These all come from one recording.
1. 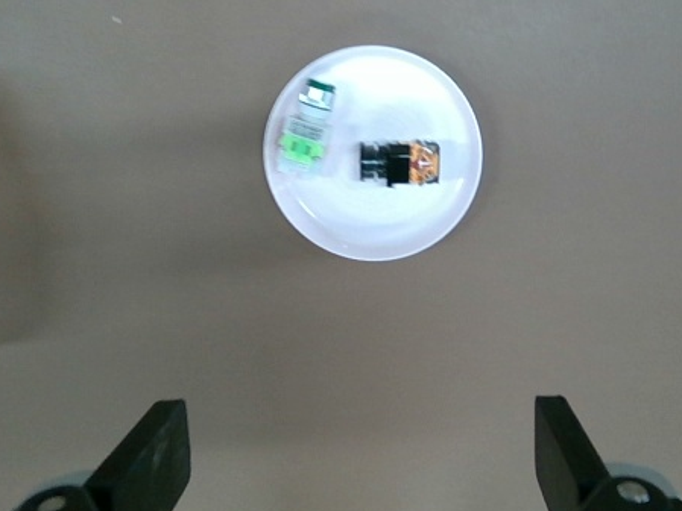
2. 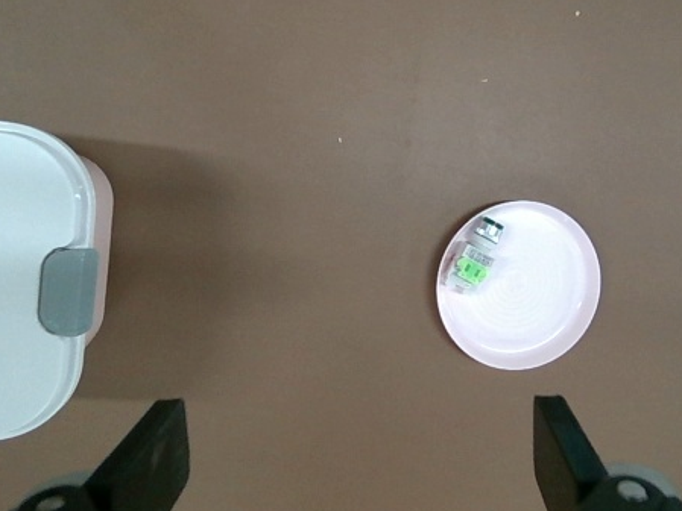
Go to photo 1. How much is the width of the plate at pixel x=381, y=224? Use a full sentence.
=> The physical width of the plate at pixel x=381, y=224 comes out to 187 mm.
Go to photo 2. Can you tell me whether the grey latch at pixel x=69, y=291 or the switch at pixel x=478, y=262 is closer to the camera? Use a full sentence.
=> Checking the grey latch at pixel x=69, y=291 against the switch at pixel x=478, y=262, the one with less depth is the grey latch.
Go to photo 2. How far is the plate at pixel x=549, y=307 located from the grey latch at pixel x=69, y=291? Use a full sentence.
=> A string stretched from the plate at pixel x=549, y=307 to the grey latch at pixel x=69, y=291 would measure 472 mm.
